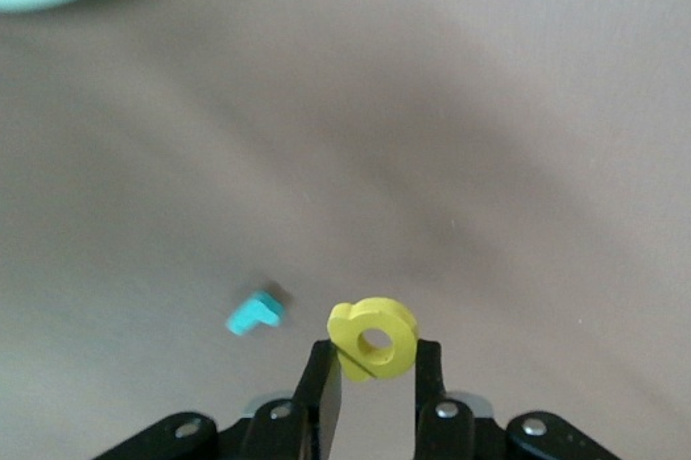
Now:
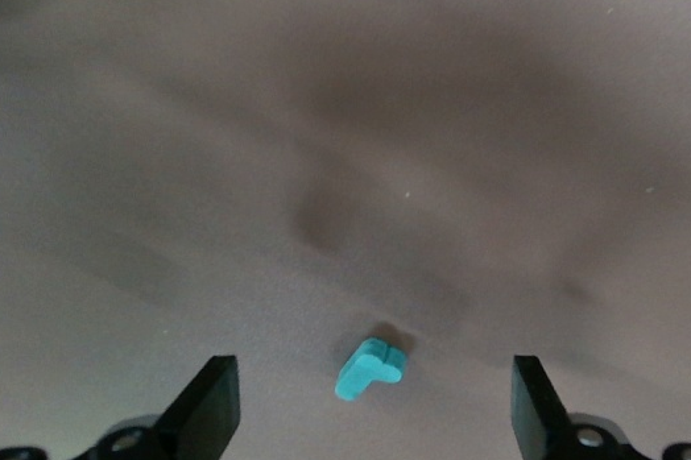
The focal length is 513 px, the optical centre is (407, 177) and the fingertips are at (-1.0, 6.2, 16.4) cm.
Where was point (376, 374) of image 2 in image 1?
[260, 317]
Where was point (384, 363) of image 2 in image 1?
[268, 309]
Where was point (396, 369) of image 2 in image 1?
[275, 315]
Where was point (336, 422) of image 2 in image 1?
[222, 350]
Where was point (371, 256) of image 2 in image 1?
[277, 228]
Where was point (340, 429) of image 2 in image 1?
[224, 356]
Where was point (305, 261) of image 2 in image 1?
[229, 227]
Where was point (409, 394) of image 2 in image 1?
[280, 336]
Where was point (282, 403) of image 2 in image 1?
[185, 330]
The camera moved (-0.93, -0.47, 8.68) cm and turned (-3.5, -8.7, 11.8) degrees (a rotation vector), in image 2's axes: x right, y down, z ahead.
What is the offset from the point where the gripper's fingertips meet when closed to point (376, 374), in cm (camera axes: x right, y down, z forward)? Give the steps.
Match in image 1: (260, 317)
Lens distortion: small
With the camera's turn undone = (260, 317) rotated by (3.5, 8.7, -11.8) degrees = (369, 299)
Parallax in y = 299 - 374 = -75 px
Pixels from centre = 299 - 177 = 122 px
Depth = (focal length · move down - pixels from centre · move ahead) / parallax = (513 · (-0.47) - 122 · 8.68) / (-75) = (-241.11 - 1058.96) / (-75) = -1300.07 / (-75) = 17.3 cm
Right of the camera = (x - centre x) · depth / focal length = (376 - 407) · 17.3 / 513 = -1.0 cm
Down from the camera = (y - centre y) · depth / focal length = (374 - 177) · 17.3 / 513 = 6.6 cm
From the fingertips = (right, down, depth) - fingertips = (-1.0, 6.6, 17.3) - (-1.0, 6.2, 16.4) = (0.0, 0.4, 0.9) cm
Would the fingertips close on that exact spot? maybe
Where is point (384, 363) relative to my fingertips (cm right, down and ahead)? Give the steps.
Match in image 1: (268, 309)
Lens distortion: small
With the camera's turn undone = (268, 309) rotated by (3.5, 8.7, -11.8) degrees = (375, 290)
Parallax in y = 290 - 363 = -73 px
Pixels from centre = 290 - 177 = 113 px
Depth = (focal length · move down - pixels from centre · move ahead) / parallax = (513 · (-0.47) - 113 · 8.68) / (-73) = (-241.11 - 980.84) / (-73) = -1221.95 / (-73) = 16.7 cm
Right of the camera = (x - centre x) · depth / focal length = (384 - 407) · 16.7 / 513 = -0.7 cm
Down from the camera = (y - centre y) · depth / focal length = (363 - 177) · 16.7 / 513 = 6.1 cm
From the fingertips = (right, down, depth) - fingertips = (-0.7, 6.1, 16.7) - (-1.0, 6.2, 16.4) = (0.3, -0.1, 0.3) cm
Would the fingertips close on that exact spot? yes
